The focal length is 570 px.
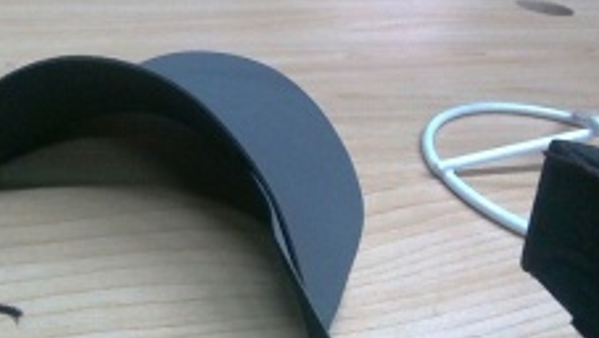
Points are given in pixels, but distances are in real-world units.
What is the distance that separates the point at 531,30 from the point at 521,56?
7.3 cm

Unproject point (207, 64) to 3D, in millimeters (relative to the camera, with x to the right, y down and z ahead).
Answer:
(-45, -50, 272)

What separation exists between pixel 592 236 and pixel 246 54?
1.045ft

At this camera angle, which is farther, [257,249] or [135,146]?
[135,146]

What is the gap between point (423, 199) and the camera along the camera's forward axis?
27.0cm

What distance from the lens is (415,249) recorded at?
0.784 ft

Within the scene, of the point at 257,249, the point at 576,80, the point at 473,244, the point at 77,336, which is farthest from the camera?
the point at 576,80

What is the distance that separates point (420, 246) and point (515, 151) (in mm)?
84

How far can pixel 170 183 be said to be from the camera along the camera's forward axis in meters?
0.25

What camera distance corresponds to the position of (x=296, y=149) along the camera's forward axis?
24.8cm

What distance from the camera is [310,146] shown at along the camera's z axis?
257 millimetres

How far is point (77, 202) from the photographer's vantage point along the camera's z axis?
22.7 centimetres

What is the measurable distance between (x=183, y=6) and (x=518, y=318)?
1.124ft

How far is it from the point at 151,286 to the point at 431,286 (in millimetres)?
102

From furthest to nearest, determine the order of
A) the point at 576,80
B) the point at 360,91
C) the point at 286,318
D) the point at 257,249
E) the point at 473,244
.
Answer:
the point at 576,80, the point at 360,91, the point at 473,244, the point at 257,249, the point at 286,318

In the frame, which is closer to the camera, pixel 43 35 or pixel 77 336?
pixel 77 336

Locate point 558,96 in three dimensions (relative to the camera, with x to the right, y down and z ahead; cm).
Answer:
(15.9, -4.6, 38.9)

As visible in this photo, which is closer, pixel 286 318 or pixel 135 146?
pixel 286 318

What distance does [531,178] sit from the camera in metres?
0.30

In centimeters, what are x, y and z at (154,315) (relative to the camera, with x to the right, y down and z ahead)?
(-4.8, 4.9, 18.7)

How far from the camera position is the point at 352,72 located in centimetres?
38.1

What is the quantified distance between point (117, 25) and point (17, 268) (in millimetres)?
254

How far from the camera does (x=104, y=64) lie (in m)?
0.17
